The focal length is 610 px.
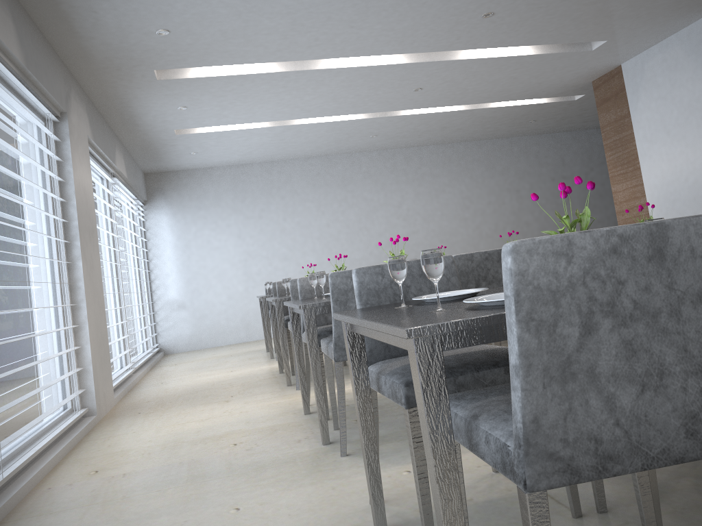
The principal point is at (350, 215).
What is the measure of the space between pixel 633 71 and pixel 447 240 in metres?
3.79

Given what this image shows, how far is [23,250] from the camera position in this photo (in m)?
3.46

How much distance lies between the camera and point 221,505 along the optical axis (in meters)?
2.14

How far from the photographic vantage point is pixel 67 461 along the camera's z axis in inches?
121

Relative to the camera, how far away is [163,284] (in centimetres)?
828

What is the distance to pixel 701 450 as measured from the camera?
0.95 meters

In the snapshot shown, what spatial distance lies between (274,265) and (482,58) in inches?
173

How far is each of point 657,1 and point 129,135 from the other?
5093mm

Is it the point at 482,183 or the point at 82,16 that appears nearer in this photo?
the point at 82,16

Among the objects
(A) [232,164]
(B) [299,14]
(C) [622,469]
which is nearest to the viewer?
(C) [622,469]

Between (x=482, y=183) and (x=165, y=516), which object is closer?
(x=165, y=516)

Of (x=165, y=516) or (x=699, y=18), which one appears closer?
(x=165, y=516)

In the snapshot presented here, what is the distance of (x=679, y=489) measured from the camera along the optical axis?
1743 mm

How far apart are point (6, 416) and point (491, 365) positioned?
8.11 feet

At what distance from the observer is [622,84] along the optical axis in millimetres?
6364

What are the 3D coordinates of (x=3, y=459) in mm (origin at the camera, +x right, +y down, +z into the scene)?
(-1565, 1100, 2731)

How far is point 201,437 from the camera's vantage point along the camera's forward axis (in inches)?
125

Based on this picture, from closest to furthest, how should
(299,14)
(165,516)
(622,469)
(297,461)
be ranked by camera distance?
(622,469), (165,516), (297,461), (299,14)

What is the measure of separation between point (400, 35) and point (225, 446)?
3.21 m

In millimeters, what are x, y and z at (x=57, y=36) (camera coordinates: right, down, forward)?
(-1881, -1145, 3880)

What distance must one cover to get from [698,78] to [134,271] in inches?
253

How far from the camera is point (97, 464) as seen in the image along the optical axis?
2.95 m

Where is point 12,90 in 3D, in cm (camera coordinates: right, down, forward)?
(-195, -72, 349)
